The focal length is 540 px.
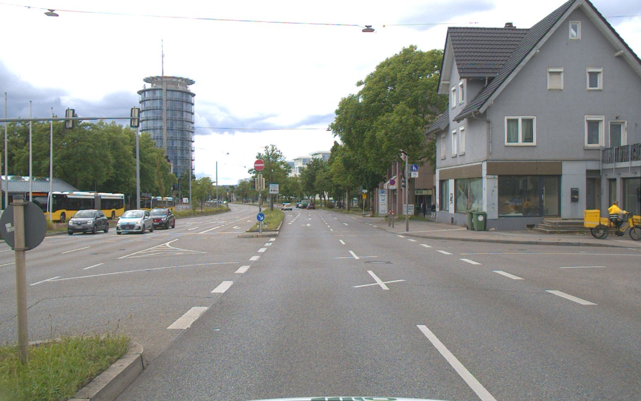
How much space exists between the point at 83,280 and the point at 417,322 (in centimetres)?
788

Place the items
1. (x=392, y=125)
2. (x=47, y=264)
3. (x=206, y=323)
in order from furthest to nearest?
1. (x=392, y=125)
2. (x=47, y=264)
3. (x=206, y=323)

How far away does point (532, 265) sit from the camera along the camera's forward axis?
1433 cm

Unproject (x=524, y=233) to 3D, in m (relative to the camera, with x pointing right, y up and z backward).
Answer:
(9.73, -1.70, -26.33)

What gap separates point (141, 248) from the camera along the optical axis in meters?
21.5

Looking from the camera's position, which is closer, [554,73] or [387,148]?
[554,73]

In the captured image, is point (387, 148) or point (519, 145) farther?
point (387, 148)

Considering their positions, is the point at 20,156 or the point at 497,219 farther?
the point at 20,156

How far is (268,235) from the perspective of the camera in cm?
2687

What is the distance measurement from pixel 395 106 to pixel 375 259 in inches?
1263

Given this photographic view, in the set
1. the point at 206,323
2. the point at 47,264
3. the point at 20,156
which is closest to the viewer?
the point at 206,323

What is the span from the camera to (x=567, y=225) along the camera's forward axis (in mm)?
27431

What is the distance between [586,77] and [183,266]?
80.4ft

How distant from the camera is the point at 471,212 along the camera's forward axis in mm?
29550

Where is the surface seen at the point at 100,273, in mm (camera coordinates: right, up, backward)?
(-5417, -1748, -12959)

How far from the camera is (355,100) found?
47.1 metres

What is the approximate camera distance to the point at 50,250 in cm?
2181

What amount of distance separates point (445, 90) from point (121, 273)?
2843 centimetres

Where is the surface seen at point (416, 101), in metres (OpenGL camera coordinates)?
(7.49, 7.53, -44.57)

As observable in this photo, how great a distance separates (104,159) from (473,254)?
69953mm

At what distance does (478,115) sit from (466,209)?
5978 mm

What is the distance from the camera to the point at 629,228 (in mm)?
24128

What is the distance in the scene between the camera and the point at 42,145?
242 feet
